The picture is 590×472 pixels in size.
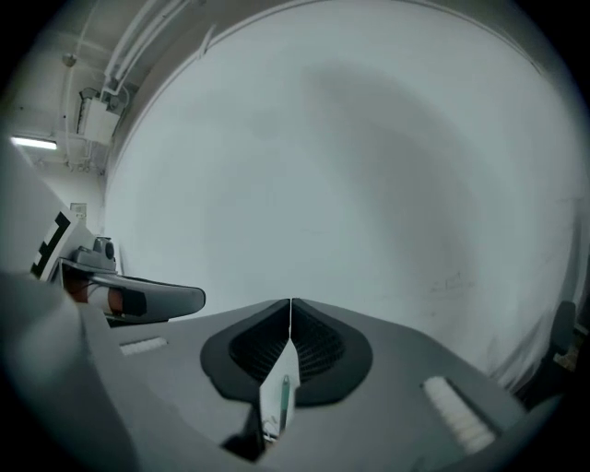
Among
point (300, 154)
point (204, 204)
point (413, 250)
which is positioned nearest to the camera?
point (413, 250)

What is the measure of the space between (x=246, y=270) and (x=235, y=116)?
0.35 meters

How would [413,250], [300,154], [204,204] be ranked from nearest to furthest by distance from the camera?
[413,250]
[300,154]
[204,204]

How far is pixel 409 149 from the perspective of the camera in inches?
6.27

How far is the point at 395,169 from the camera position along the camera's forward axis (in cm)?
17.0

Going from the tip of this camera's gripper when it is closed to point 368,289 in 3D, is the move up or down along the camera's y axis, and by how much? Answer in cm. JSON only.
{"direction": "down", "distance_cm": 3.3}

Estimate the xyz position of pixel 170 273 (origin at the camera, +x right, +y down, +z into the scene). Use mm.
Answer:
(-403, 127, 352)

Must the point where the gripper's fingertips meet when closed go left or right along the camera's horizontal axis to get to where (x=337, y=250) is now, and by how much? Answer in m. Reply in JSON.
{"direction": "right", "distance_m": 0.071}

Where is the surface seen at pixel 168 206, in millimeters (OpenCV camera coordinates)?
(-397, -88, 344)

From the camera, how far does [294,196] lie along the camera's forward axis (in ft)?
0.72

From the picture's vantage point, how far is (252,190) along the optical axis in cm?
24.2

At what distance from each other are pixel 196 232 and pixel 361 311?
379 millimetres

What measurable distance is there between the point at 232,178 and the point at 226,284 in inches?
8.66

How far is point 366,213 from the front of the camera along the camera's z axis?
188mm

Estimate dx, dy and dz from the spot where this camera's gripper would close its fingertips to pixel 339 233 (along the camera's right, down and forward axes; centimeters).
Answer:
(7.3, -5.3, 9.4)

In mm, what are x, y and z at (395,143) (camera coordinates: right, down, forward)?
(156, -141, 165)

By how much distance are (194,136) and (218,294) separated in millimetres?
435

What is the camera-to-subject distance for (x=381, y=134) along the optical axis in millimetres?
171

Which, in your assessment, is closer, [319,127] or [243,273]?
[319,127]

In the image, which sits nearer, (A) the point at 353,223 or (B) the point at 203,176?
(A) the point at 353,223

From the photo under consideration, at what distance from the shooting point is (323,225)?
0.681ft

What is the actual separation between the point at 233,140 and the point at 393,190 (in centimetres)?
31.8

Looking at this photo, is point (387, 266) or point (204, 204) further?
point (204, 204)

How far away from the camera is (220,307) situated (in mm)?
279

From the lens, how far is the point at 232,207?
0.844ft

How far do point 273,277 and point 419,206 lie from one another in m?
0.26

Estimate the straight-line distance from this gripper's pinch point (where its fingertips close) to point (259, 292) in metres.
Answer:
0.16
